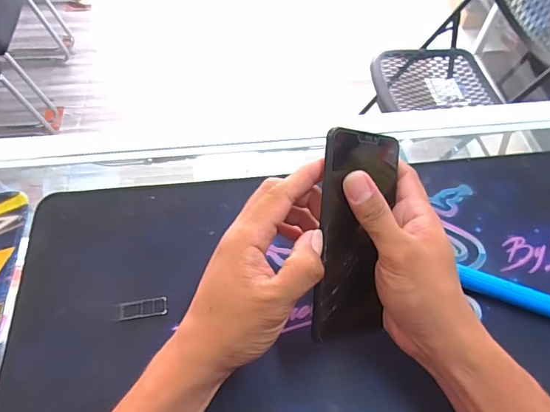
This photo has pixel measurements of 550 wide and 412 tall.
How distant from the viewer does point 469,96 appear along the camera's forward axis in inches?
59.50

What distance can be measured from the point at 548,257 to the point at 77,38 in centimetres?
238.6

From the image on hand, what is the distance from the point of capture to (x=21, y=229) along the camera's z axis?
39.8 cm

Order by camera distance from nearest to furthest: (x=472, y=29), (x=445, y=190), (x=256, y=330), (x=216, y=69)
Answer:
(x=256, y=330) → (x=445, y=190) → (x=472, y=29) → (x=216, y=69)

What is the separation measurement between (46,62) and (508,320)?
2.328m

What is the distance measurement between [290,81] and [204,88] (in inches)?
17.59

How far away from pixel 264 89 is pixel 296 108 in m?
0.243

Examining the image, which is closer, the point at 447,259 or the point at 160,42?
the point at 447,259

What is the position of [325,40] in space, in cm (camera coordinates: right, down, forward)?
(28.8, -94.1, 237.3)

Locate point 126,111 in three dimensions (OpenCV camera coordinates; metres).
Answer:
(-0.685, -0.437, 1.942)

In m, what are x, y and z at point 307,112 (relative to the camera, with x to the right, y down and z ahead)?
(0.153, -0.444, 1.988)

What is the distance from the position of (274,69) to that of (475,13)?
0.980 metres

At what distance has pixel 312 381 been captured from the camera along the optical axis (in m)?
0.330

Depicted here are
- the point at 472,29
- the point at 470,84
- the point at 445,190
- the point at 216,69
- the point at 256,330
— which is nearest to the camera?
the point at 256,330

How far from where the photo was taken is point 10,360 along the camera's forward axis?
338mm

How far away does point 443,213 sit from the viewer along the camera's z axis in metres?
0.423

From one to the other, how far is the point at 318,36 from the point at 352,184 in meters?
2.329

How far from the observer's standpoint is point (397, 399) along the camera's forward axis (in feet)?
1.044

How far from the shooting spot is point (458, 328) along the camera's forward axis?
0.896ft

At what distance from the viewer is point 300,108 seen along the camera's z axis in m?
2.039

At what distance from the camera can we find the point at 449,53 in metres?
1.615

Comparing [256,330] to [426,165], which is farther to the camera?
[426,165]

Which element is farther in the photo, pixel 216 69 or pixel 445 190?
pixel 216 69
